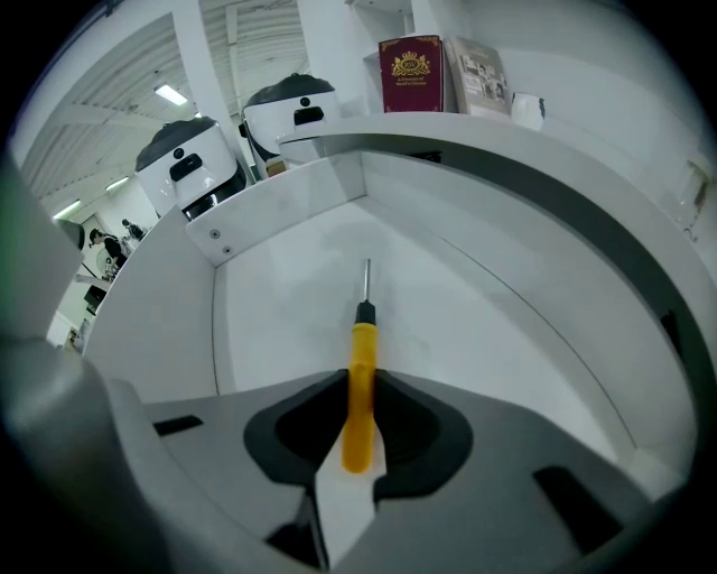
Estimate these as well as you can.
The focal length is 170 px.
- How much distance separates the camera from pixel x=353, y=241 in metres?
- Depth: 0.211 m.
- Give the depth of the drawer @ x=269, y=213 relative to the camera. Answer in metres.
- About 0.225 m from the camera.
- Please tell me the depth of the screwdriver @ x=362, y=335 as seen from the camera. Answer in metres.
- 0.117 m.
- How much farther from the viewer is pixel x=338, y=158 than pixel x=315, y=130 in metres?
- My estimate is 0.045 m.
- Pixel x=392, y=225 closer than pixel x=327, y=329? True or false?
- False.
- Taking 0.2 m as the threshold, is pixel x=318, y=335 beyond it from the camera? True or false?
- False.
